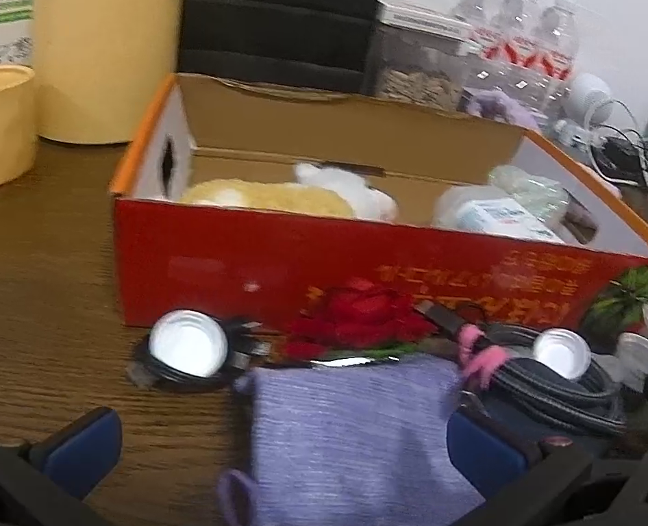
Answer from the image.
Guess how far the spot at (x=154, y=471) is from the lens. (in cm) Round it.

Close to 18 centimetres.

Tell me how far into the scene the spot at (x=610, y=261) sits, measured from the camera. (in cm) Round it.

The camera is 26 centimetres from the spot at (x=610, y=261).

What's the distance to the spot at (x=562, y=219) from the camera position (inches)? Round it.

It's about 15 inches away.

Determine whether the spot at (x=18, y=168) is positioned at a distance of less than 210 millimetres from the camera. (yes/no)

No.

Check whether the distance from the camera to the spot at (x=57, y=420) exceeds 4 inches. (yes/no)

Yes.

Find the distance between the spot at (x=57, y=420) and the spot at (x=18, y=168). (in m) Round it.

approx 0.25 metres

